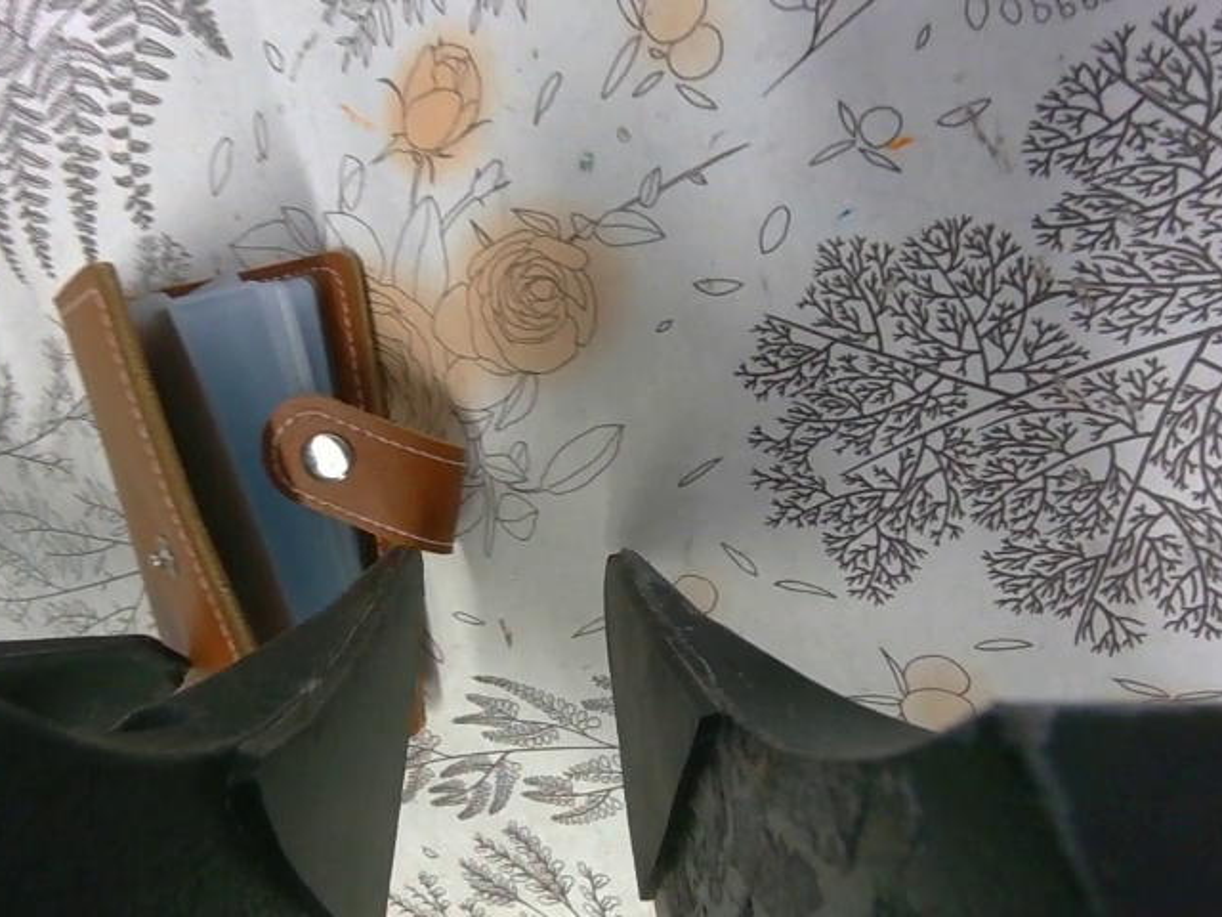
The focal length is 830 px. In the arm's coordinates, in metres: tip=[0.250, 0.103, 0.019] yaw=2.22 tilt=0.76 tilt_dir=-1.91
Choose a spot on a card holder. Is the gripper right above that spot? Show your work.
Card holder: at (394, 497)
Where the gripper would land: (549, 543)
Gap right in the image ≈ -0.022 m
Gap up in the image ≈ 0.012 m
Image right, in the arm's axes = (cos(yaw), sin(yaw)) = (cos(2.22), sin(2.22)) = (-0.605, 0.797)
Image up, in the arm's axes = (-sin(yaw), cos(yaw)) = (-0.797, -0.605)
Move = gap right × image right + gap up × image up = -0.022 × (-0.605, 0.797) + 0.012 × (-0.797, -0.605) = (0.004, -0.025) m
Target = tip + move = (0.250, 0.103) + (0.004, -0.025) = (0.254, 0.078) m
Length of the move = √(0.004² + (-0.025)²) = 0.025 m
Lined up (within 0.02 m)? 0.025 ≥ 0.02, so no
